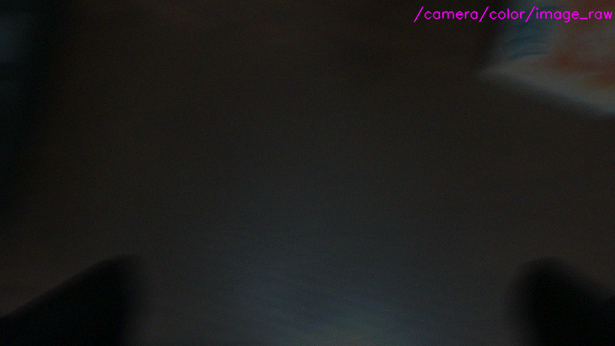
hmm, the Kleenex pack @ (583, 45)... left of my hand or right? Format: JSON {"answer": "right"}
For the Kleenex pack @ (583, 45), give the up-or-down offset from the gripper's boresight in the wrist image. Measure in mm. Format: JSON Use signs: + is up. {"up_mm": 6}
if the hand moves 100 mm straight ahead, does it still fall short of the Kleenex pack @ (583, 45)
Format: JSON {"answer": true}
